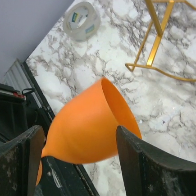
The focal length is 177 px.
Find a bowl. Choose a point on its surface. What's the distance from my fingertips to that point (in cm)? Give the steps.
Where the fingertips would meet: pixel (78, 129), depth ≈ 14.9 cm
Bowl: pixel (89, 125), depth ≈ 16.3 cm
Ahead = object depth - fingertip depth = 16.3 - 14.9 = 1.4 cm
Right of the fingertips ≈ 0.9 cm
Down from the fingertips ≈ -0.2 cm
Total distance = √(ahead² + right² + down²) = √(1.4² + 0.9² + (-0.2)²) = 1.7 cm
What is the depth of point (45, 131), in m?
0.53
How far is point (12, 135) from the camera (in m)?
0.25
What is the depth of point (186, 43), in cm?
37.1
